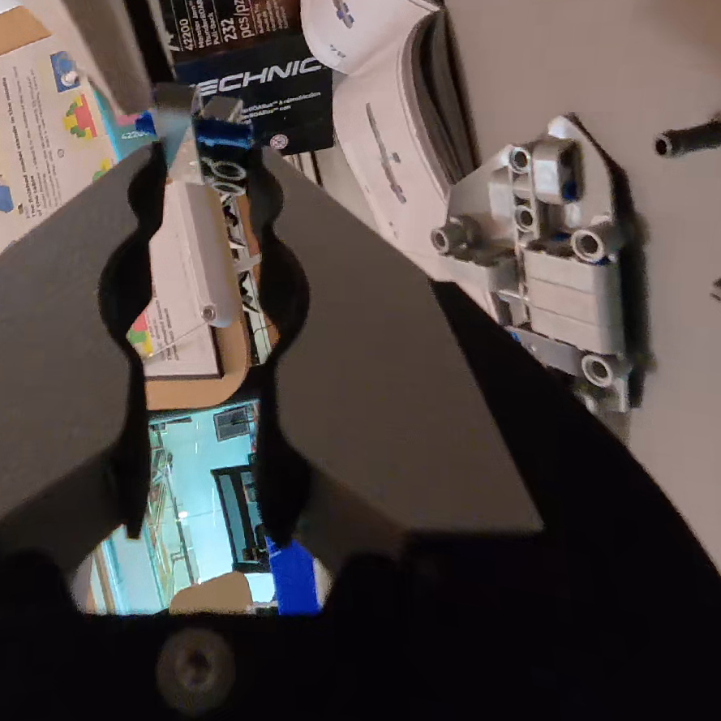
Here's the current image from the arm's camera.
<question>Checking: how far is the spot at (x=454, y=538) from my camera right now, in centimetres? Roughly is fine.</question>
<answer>7 cm.</answer>
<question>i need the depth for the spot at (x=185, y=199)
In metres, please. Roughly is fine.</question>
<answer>0.43 m.</answer>
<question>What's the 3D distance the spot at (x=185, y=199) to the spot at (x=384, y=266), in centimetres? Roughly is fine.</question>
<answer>37 cm.</answer>
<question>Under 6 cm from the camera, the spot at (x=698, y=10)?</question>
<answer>No.</answer>
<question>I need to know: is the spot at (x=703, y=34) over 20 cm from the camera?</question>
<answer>No.</answer>
